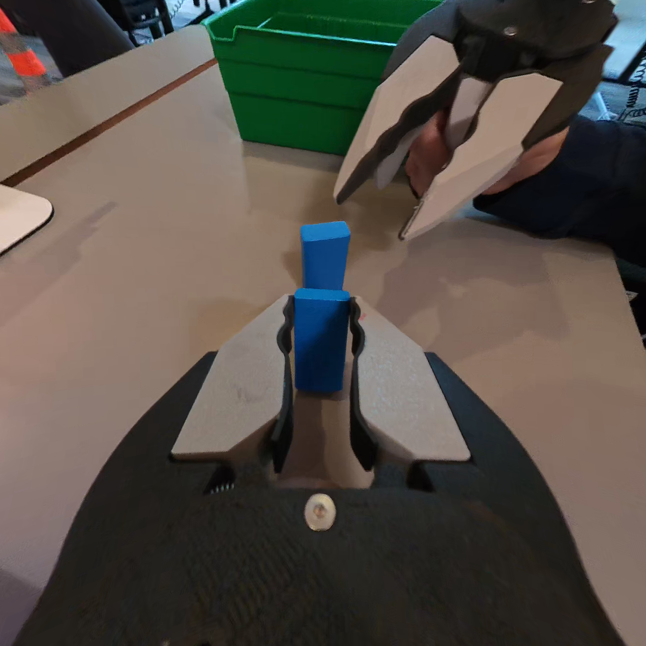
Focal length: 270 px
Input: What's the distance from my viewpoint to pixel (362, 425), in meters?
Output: about 0.070 meters
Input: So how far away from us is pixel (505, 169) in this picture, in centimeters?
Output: about 12.5 centimeters
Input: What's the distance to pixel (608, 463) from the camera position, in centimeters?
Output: about 15.7 centimeters
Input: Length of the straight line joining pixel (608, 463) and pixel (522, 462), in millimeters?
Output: about 161 millimeters
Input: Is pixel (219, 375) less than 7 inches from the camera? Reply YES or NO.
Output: YES
